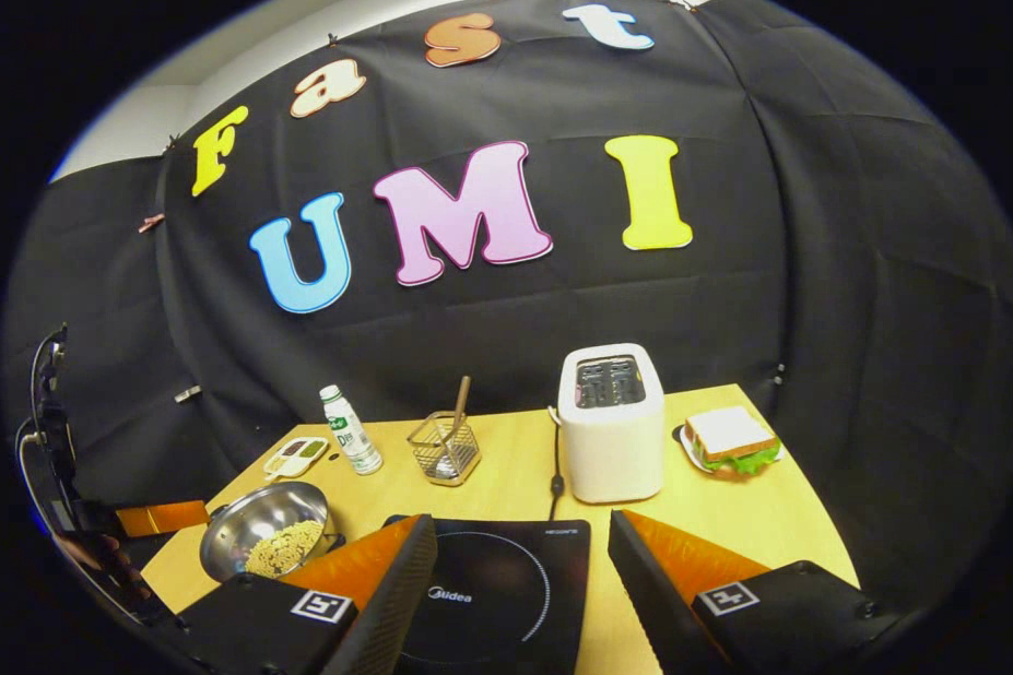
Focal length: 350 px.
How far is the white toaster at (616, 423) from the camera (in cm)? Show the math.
Physical size ≈ 12.9 cm
Endpoints: (559, 428), (665, 419)
Size in pixels = √((665 - 559)² + (428 - 419)²) = 106 px
Distance = focal length × physical size / size in pixels = 350 × 12.9 / 106 = 42.6 cm
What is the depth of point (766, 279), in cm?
75.6
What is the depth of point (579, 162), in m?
0.687
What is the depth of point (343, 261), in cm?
78.4
